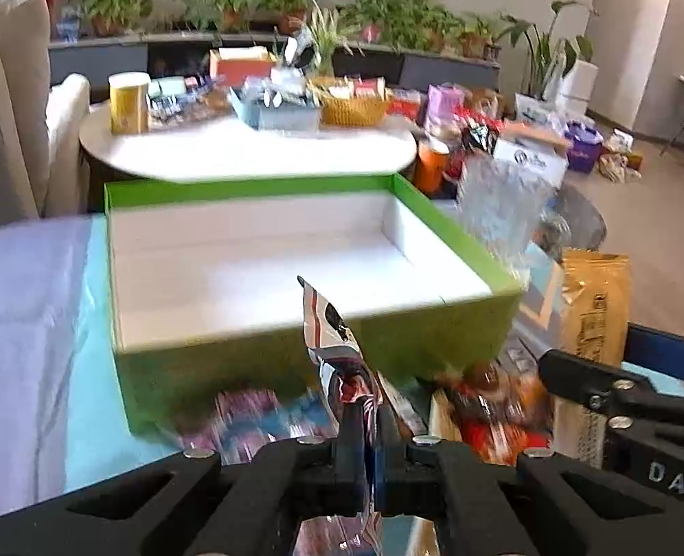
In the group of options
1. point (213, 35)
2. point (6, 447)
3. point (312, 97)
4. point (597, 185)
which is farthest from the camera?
point (597, 185)

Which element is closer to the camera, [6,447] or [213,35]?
[6,447]

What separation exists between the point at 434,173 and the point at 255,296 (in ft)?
2.56

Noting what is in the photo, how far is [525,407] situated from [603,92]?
14.052ft

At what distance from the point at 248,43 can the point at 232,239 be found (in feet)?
6.97

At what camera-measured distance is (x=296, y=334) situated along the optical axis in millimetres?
283

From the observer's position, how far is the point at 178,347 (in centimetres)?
25.5

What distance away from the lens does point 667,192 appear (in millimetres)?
2803

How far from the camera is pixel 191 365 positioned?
0.27 metres

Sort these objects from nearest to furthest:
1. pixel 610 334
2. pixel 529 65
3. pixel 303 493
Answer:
pixel 303 493 < pixel 610 334 < pixel 529 65

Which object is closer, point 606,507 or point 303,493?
point 606,507

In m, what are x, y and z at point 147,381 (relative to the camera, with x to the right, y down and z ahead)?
(-0.105, 0.055, 0.260)

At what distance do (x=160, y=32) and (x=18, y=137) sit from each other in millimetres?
1929

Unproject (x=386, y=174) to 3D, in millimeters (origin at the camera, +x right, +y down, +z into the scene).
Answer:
(44, -101, 495)

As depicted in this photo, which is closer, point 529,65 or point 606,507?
point 606,507

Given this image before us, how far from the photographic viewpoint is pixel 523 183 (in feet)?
1.52

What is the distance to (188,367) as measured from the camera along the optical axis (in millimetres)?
266

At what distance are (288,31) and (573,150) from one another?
1.60m

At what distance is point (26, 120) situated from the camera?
23.20 inches

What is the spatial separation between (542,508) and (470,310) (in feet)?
0.87

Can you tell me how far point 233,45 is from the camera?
7.330 ft

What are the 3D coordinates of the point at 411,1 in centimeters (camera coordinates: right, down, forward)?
(37.6, -154.6, 256.1)

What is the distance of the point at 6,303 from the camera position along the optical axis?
35.1cm
